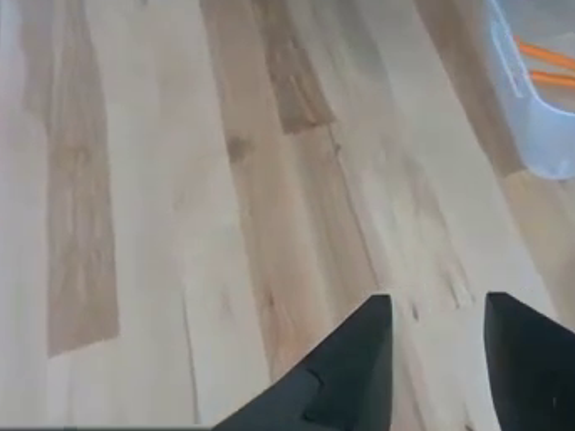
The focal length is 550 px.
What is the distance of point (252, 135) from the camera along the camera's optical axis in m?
0.414

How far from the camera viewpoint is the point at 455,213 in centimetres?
34.7

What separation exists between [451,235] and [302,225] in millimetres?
99

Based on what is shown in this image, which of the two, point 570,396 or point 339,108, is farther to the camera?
point 339,108

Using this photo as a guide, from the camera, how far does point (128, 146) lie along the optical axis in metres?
0.436

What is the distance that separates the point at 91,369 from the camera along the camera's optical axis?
1.170 feet

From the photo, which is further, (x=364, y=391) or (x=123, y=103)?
(x=123, y=103)

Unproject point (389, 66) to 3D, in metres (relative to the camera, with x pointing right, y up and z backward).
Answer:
(0.080, 0.116, -0.417)

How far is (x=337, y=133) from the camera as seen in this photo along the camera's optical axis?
1.306ft

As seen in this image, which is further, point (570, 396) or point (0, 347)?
point (0, 347)

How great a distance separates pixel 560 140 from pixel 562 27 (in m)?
0.152

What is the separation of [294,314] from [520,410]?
0.873 ft

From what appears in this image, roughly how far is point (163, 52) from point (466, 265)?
0.307 m

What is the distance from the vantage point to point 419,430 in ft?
0.959

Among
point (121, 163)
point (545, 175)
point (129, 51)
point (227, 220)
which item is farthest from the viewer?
point (129, 51)

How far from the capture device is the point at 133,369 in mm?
350

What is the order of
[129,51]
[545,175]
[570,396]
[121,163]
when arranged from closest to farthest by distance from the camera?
[570,396]
[545,175]
[121,163]
[129,51]

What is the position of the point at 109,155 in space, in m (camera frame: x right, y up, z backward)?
(-0.129, 0.045, -0.435)

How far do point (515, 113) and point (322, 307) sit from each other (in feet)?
0.578

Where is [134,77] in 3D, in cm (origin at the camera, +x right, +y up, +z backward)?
(-12.0, 11.1, -46.9)

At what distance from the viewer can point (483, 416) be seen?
0.941 ft

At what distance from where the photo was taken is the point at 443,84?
39.7 cm

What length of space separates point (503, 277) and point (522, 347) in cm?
26.3
